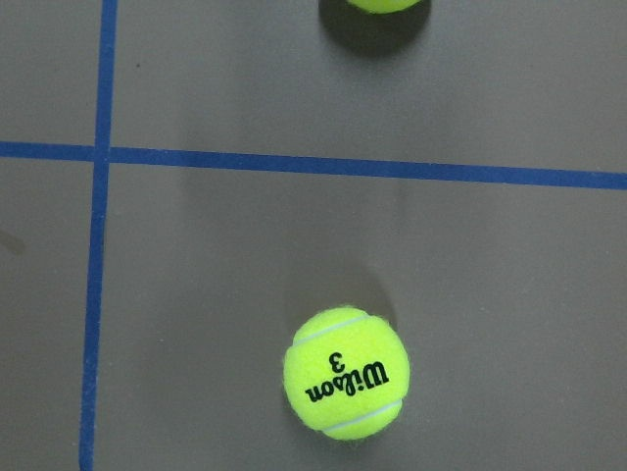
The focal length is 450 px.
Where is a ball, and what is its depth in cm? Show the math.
Pixel: (347, 362)
Opposite edges: (323, 432), (369, 315)
Span in pixels = sqrt((369 - 323)^2 + (432 - 315)^2) = 126 px
Real span ≈ 6.2 cm
Depth = focal length * real span / span in pixels = 450 * 6.2 / 126 = 22.1 cm
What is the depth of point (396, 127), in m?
0.267
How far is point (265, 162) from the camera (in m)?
0.271
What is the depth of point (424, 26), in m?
0.264
